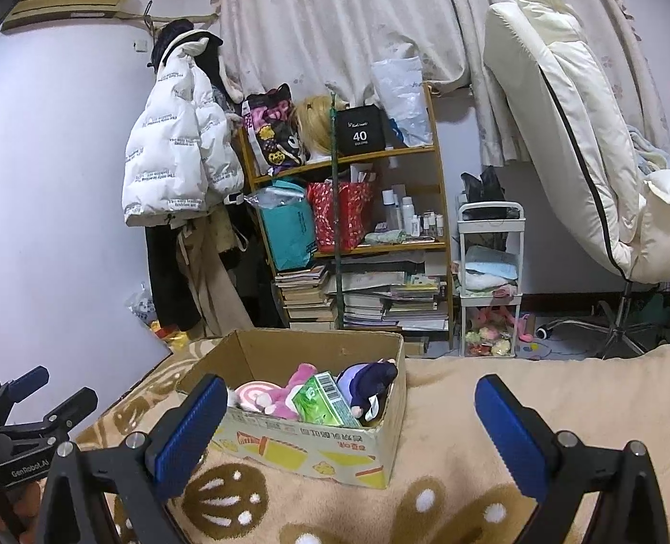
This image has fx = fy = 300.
Estimate the extra distance from the camera to point (288, 183) compared with point (405, 142).
Answer: Subtracting the depth of point (405, 142) from that of point (288, 183) gives 149 millimeters.
distance camera point (543, 160)
Answer: The camera is separated from point (543, 160) by 653 millimeters.
Tell me how far it is between point (405, 142) and point (288, 183).
Answer: The estimated distance from point (288, 183) to point (405, 142) is 435 millimeters.
how far away is point (348, 297) from the camera in this shot
Answer: Point (348, 297) sits 1144 millimeters from the camera.
